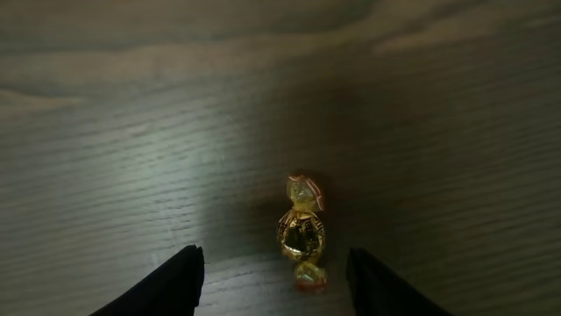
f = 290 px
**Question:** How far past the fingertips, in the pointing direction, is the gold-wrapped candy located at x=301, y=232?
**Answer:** Something like 2.4 cm.

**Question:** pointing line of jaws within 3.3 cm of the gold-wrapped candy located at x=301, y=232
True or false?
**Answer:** True.

